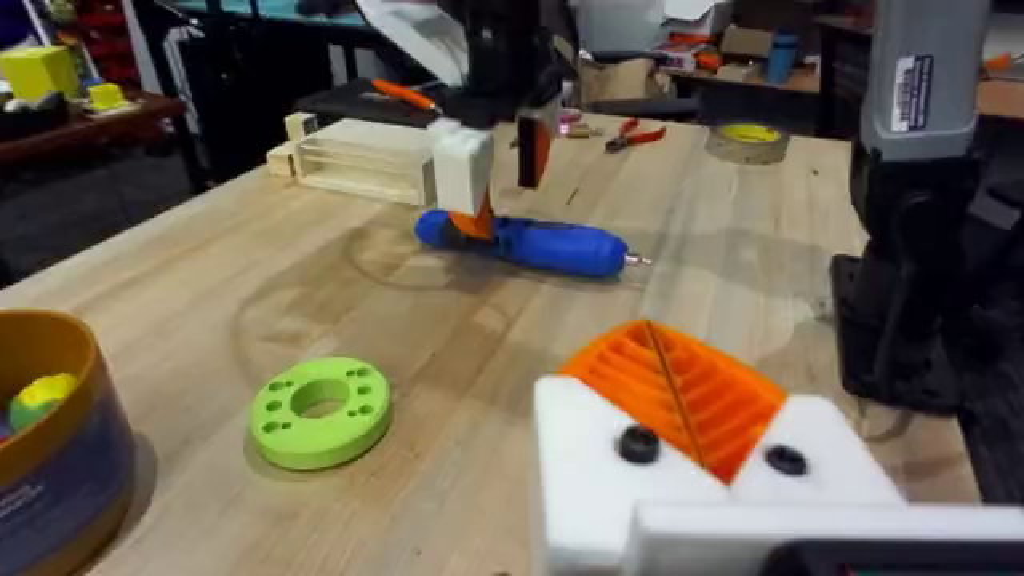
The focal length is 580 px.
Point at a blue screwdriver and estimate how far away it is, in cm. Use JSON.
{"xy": [570, 248], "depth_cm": 51.5}
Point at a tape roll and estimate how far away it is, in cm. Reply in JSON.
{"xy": [744, 143], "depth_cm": 76.5}
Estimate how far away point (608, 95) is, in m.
1.536
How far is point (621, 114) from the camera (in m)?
1.216
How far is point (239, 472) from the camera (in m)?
0.355
